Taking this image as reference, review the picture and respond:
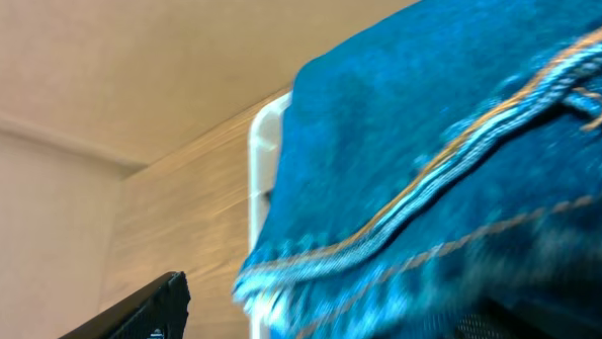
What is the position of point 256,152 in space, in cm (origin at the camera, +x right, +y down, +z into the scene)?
(-4.1, -1.6, 30.8)

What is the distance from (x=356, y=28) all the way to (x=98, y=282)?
0.733m

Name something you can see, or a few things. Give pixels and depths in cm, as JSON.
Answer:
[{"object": "container", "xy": [261, 151], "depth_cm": 30.9}, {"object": "tan wall", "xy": [138, 62], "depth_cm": 46.6}]

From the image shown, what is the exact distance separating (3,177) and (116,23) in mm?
442

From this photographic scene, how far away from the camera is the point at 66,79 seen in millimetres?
488

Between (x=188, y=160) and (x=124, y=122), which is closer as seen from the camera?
(x=124, y=122)

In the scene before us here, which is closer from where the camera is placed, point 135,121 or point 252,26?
point 252,26

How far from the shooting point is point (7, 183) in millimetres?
625

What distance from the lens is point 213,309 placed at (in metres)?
0.472

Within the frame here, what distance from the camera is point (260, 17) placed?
0.411m

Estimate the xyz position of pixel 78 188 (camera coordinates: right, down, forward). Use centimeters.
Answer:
(-49.0, 4.2, 72.6)

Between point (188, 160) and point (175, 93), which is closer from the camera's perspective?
point (175, 93)

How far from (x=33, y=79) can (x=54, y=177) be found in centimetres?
28.4

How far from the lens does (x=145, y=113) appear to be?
574 millimetres

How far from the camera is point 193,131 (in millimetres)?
631

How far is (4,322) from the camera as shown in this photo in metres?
0.585

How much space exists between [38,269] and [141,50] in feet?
1.636

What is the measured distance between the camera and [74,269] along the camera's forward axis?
68.7 centimetres
